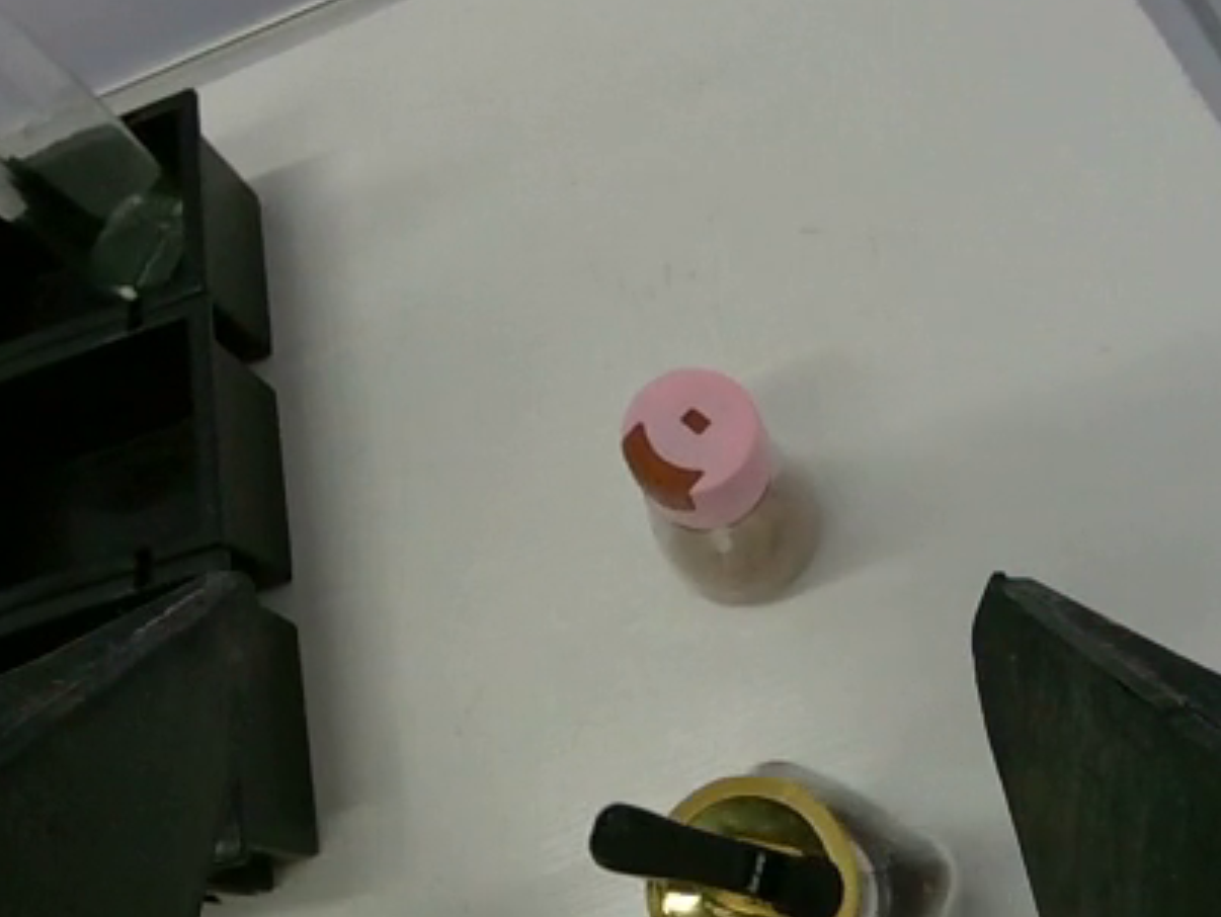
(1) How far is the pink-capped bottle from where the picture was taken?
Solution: 415mm
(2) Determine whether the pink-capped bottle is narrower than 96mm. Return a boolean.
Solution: true
